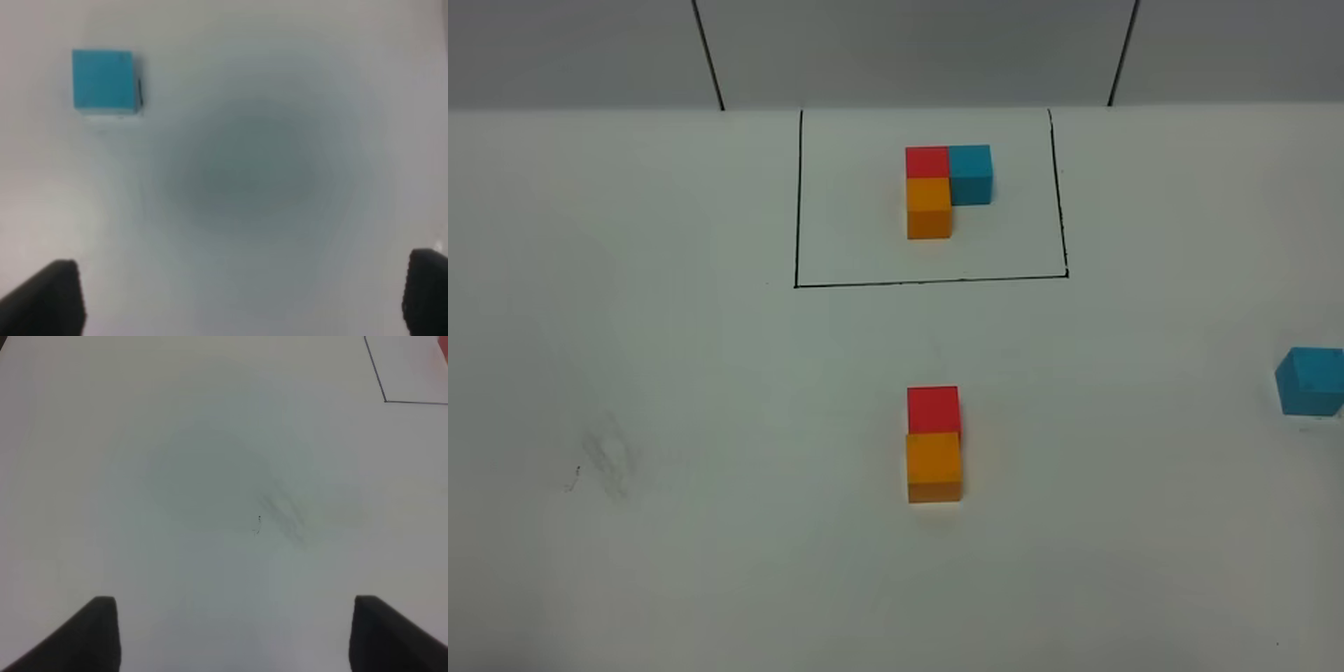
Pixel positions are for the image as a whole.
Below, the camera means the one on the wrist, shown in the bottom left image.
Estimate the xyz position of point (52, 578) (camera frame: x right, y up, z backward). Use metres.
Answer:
(-0.164, -0.086, -0.335)

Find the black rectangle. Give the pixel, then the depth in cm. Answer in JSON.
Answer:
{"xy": [385, 401], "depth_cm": 49.5}

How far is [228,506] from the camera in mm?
392

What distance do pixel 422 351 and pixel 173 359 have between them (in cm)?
39.5

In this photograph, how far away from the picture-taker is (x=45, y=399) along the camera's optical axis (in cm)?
44.2

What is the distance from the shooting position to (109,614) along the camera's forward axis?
0.349ft

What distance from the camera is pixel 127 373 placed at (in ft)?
1.566

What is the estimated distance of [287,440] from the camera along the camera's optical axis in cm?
44.6

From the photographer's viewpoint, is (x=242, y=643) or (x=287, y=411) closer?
(x=242, y=643)

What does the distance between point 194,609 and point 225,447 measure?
196mm

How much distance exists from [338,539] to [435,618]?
0.116m

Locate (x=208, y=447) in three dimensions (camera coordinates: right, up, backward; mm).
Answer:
(-18, 52, -429)

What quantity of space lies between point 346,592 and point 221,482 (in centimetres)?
17.8

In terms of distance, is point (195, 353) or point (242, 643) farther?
point (195, 353)

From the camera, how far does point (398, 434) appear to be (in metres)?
0.465

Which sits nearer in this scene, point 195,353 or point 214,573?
point 214,573

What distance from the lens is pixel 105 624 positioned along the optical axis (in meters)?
0.102

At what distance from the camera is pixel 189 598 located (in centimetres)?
33.8
